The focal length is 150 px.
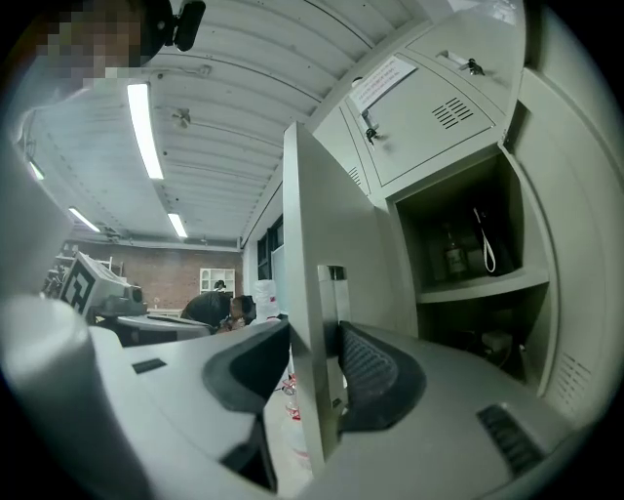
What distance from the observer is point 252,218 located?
3284 mm

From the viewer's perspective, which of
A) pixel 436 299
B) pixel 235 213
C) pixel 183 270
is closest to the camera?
pixel 436 299

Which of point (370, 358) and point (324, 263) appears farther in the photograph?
point (324, 263)

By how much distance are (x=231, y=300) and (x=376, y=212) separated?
1.71m

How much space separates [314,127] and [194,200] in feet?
8.18

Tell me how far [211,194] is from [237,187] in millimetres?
551

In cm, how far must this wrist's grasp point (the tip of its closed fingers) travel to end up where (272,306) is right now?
172.9

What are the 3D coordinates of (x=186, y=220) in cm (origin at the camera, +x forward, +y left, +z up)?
(282.1, 296.4, 72.4)

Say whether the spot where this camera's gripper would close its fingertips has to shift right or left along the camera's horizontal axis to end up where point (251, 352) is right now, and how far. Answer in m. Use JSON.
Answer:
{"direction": "left", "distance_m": 0.023}

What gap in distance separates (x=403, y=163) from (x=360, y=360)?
1.122 ft

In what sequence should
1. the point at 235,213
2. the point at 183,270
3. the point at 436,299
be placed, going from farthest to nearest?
1. the point at 183,270
2. the point at 235,213
3. the point at 436,299

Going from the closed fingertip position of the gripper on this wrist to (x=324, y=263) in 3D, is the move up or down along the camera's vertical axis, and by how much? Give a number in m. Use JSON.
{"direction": "up", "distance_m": 0.044}

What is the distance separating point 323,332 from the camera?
0.315ft

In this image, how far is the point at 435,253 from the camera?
1.533 ft

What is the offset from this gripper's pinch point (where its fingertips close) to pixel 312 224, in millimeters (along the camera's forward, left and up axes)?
(4, -7, 73)

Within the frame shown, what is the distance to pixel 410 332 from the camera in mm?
217

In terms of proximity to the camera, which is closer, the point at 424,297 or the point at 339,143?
the point at 424,297

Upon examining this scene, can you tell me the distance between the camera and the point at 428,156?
0.21m

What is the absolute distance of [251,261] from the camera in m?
3.91

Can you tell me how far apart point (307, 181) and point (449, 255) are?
571 millimetres

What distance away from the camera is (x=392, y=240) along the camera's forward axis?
27.2cm

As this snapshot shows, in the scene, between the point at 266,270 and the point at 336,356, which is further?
the point at 266,270

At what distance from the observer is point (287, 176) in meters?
0.12

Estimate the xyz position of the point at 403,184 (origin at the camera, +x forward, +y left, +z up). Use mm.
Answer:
(254, -180, 134)

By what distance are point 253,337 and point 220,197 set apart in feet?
10.13

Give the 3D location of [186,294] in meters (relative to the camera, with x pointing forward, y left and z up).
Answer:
(3.427, 3.651, -1.258)

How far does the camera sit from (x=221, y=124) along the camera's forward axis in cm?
116.2
